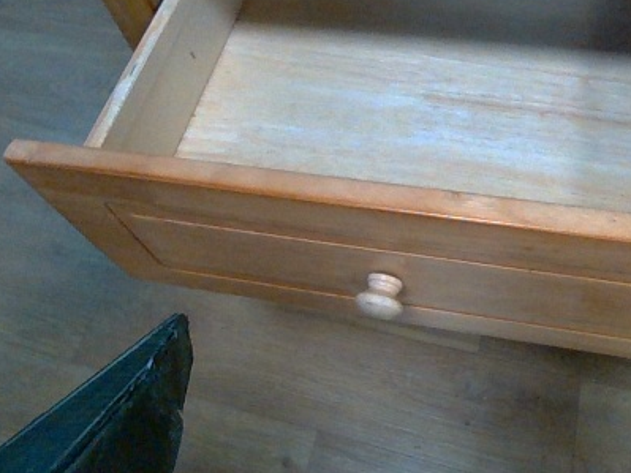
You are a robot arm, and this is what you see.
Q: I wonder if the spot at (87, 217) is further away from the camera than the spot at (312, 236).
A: Yes
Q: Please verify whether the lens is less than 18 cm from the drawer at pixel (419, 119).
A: No
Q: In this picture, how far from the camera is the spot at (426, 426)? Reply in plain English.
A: Measured from the camera, the spot at (426, 426) is 61.4 cm away.
